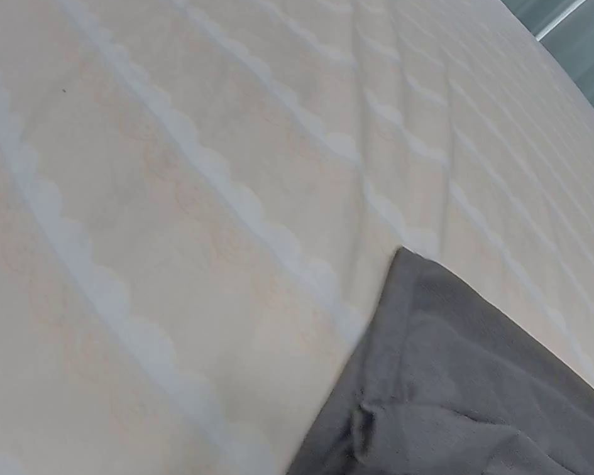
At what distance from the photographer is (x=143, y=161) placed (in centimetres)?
17.3

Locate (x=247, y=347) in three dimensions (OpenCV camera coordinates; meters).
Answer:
(-0.023, 0.046, 0.138)

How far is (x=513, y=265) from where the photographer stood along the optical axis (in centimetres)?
22.6

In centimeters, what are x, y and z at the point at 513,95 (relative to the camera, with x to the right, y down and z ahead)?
(30.6, -24.2, 42.9)

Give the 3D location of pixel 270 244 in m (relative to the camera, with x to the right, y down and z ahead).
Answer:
(-0.013, 0.003, 0.169)

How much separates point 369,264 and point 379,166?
0.265 feet

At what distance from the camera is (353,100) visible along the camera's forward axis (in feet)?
0.816

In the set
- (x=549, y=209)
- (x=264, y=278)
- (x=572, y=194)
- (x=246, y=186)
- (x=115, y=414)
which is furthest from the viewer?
(x=572, y=194)

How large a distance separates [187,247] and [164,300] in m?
0.027

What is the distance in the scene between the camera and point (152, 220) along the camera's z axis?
0.158 m

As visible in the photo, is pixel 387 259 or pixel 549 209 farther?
pixel 549 209

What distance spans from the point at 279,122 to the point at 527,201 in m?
0.253

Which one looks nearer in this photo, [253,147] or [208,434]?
[208,434]

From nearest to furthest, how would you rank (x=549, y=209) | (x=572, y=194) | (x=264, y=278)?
(x=264, y=278)
(x=549, y=209)
(x=572, y=194)

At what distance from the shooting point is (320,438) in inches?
4.78

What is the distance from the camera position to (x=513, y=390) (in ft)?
0.499

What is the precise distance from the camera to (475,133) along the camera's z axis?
1.007 feet

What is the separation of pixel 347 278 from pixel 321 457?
8.9 cm

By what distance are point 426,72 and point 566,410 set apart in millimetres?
355

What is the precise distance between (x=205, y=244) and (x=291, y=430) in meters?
0.092

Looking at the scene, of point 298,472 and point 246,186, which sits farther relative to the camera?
point 246,186

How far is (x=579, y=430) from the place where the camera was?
5.89 inches

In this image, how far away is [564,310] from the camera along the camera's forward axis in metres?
0.225
